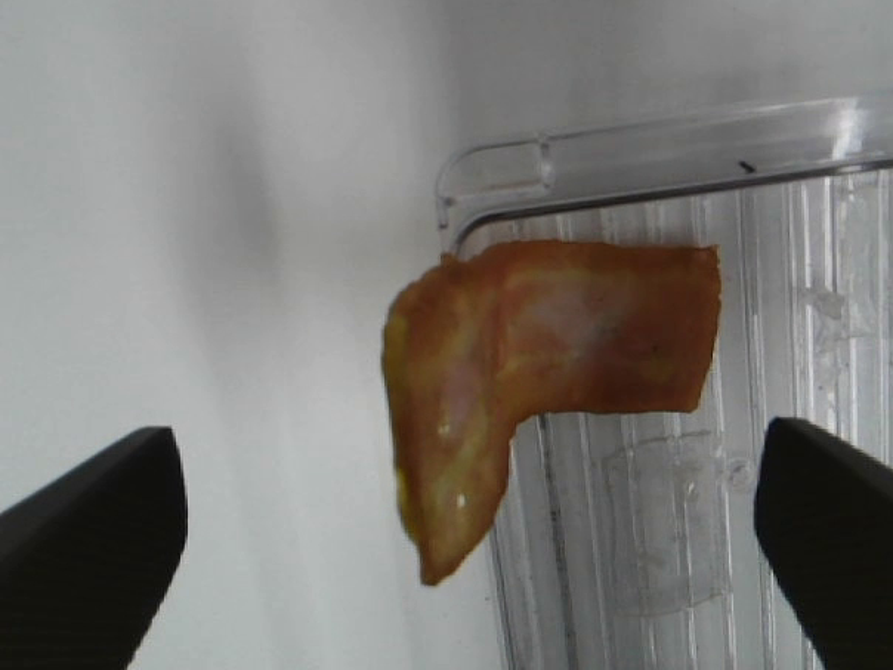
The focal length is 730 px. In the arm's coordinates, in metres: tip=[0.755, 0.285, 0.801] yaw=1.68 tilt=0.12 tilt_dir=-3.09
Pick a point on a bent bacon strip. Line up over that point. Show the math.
Bent bacon strip: pixel (549, 345)
Spot straight below the gripper: (469, 474)
Error right in the picture: about 0.021 m
Error up in the picture: about 0.003 m
Picture right, in the arm's axes = (cos(yaw), sin(yaw)) = (cos(1.68), sin(1.68)) = (-0.109, 0.994)
Picture up, in the arm's axes = (-sin(yaw), cos(yaw)) = (-0.994, -0.109)
Move = error right * picture right + error up * picture up = 0.021 * (-0.109, 0.994) + 0.003 * (-0.994, -0.109) = (-0.005, 0.021) m
Goal = tip + move = (0.755, 0.285) + (-0.005, 0.021) = (0.750, 0.306) m
Distance to move = sqrt((-0.005)^2 + 0.021^2) = 0.022 m
Lined up to begin with (within 0.02 m)? 0.022 >= 0.02, so no
